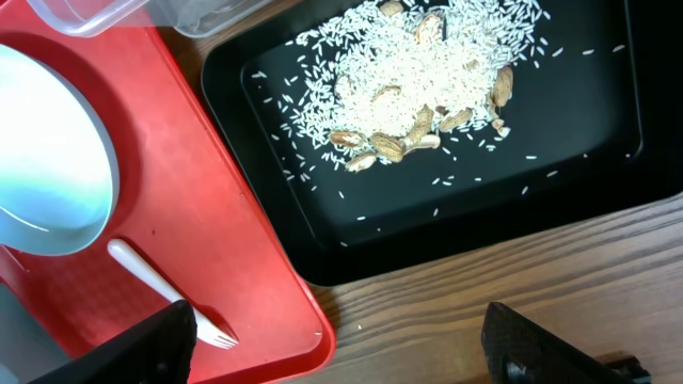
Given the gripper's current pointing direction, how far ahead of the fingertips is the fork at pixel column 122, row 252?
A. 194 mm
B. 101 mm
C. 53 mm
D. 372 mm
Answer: A.
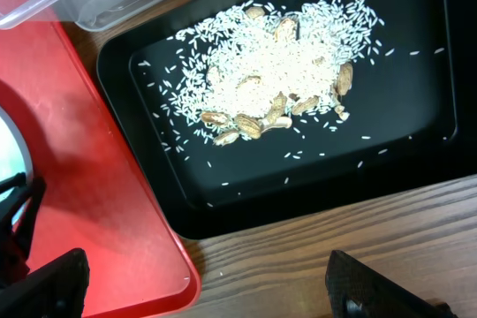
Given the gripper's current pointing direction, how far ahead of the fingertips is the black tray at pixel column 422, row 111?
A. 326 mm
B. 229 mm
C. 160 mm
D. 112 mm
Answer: C.
